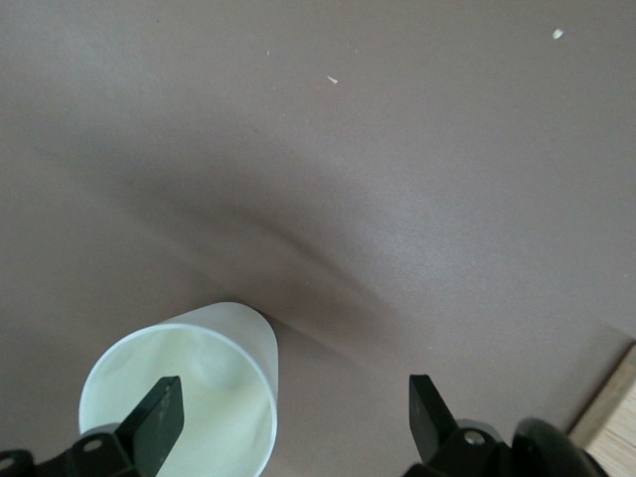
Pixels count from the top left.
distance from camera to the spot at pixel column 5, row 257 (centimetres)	22.2
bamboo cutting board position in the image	column 611, row 407
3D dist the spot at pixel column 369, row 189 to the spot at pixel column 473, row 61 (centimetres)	8.9
